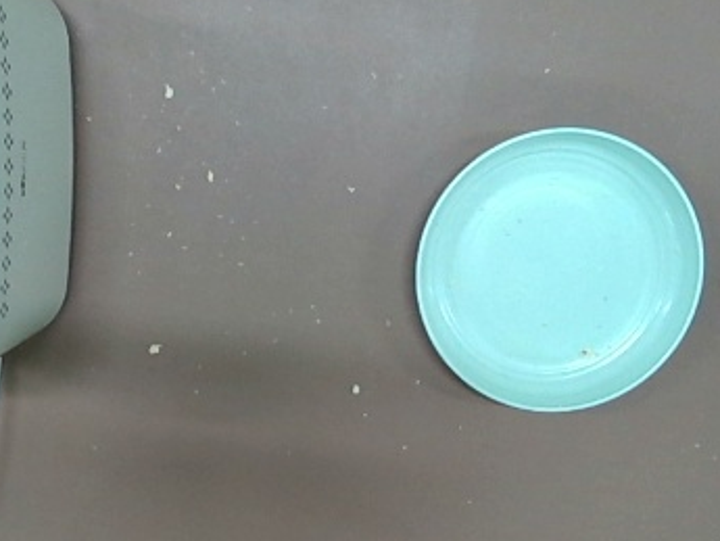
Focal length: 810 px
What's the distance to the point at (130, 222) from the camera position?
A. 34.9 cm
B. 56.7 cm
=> B.
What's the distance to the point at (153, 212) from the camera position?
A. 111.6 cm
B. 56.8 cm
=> B.
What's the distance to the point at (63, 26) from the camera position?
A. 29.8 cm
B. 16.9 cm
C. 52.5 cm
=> C.
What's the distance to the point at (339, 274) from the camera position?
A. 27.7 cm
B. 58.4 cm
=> B.
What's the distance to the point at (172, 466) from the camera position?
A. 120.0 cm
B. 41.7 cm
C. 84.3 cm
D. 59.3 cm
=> D.
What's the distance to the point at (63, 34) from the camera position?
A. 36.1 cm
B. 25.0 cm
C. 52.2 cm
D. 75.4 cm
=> C.
